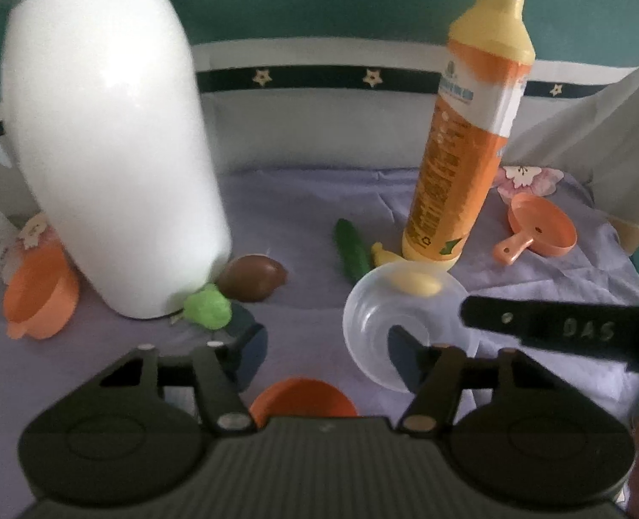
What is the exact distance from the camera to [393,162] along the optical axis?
0.311 metres

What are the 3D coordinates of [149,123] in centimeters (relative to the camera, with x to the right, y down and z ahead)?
(-9.6, -7.6, 14.7)

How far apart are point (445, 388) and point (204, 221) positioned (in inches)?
7.99

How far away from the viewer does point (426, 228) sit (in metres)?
0.233

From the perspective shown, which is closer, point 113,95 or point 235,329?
point 113,95

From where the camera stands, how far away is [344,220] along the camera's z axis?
28.6 centimetres

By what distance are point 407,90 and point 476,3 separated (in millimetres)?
114

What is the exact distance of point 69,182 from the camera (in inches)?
5.38

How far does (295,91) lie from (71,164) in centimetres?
18.9

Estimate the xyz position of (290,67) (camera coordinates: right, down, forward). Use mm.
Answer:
(-25, -160, 227)

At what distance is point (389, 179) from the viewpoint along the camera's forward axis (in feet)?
1.066

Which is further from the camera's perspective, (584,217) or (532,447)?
(584,217)

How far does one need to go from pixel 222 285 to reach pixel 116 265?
0.086 meters

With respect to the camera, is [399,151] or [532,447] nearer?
[532,447]

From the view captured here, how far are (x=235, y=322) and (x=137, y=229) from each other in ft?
0.332

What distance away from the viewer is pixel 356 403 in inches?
7.69

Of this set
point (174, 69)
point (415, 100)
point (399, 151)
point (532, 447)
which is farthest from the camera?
point (399, 151)

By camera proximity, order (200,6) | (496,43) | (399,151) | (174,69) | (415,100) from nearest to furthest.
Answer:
(496,43), (174,69), (200,6), (415,100), (399,151)

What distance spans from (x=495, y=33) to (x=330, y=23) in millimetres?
128

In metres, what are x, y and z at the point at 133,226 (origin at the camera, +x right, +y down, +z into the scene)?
(-0.120, -0.021, 0.176)

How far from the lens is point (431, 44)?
0.195 metres

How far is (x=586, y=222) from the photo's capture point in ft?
1.008

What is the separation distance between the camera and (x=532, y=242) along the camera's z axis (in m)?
0.268
